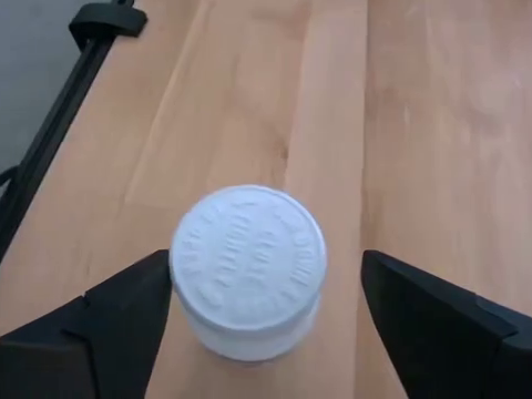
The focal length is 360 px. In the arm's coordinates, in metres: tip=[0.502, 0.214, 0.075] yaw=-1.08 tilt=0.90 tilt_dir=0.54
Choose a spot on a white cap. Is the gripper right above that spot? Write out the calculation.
White cap: pixel (248, 254)
Going straight down, the gripper lands at: (273, 262)
Error right in the picture ≈ -0.008 m
Error up in the picture ≈ -0.002 m
Picture right, in the arm's axes = (cos(yaw), sin(yaw)) = (cos(-1.08), sin(-1.08)) = (0.471, -0.882)
Picture up, in the arm's axes = (-sin(yaw), cos(yaw)) = (0.882, 0.471)
Move = error right × picture right + error up × picture up = -0.008 × (0.471, -0.882) + (-0.002) × (0.882, 0.471) = (-0.006, 0.006) m
New position = tip + move = (0.502, 0.214) + (-0.006, 0.006) = (0.496, 0.220) m
Distance to move = √((-0.006)² + 0.006²) = 0.008 m
Lined up (within 0.02 m)? 0.008 < 0.02, so yes
